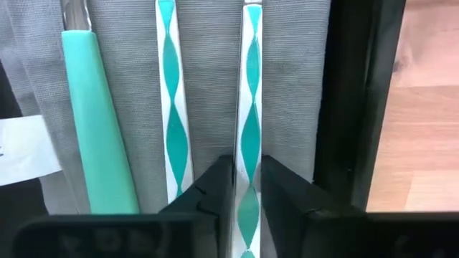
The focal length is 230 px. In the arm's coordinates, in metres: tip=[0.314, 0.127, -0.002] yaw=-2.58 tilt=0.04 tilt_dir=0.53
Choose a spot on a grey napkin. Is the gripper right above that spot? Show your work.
Grey napkin: at (129, 72)
Where the gripper would land: (250, 168)
Error right in the picture ~ -0.052 m
Error up in the picture ~ 0.043 m
Picture right, in the arm's axes = (cos(yaw), sin(yaw)) = (cos(-2.58), sin(-2.58)) = (-0.846, -0.533)
Picture up, in the arm's axes = (-sin(yaw), cos(yaw)) = (0.533, -0.846)
Move = error right * picture right + error up * picture up = -0.052 * (-0.846, -0.533) + 0.043 * (0.533, -0.846) = (0.067, -0.009) m
New position = tip + move = (0.314, 0.127) + (0.067, -0.009) = (0.381, 0.118) m
Length of the move = sqrt(0.067**2 + (-0.009)**2) = 0.068 m
Lined up (within 0.02 m)? 0.068 >= 0.02, so no
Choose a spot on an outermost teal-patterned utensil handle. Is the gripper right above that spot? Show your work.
Outermost teal-patterned utensil handle: at (249, 107)
Where the gripper would land: (250, 168)
Error right in the picture ~ -0.002 m
Error up in the picture ~ 0.029 m
Picture right, in the arm's axes = (cos(yaw), sin(yaw)) = (cos(-2.58), sin(-2.58)) = (-0.846, -0.533)
Picture up, in the arm's axes = (-sin(yaw), cos(yaw)) = (0.533, -0.846)
Move = error right * picture right + error up * picture up = -0.002 * (-0.846, -0.533) + 0.029 * (0.533, -0.846) = (0.017, -0.023) m
New position = tip + move = (0.314, 0.127) + (0.017, -0.023) = (0.331, 0.104) m
Length of the move = sqrt(0.017**2 + (-0.023)**2) = 0.029 m
Lined up (within 0.02 m)? 0.029 >= 0.02, so no
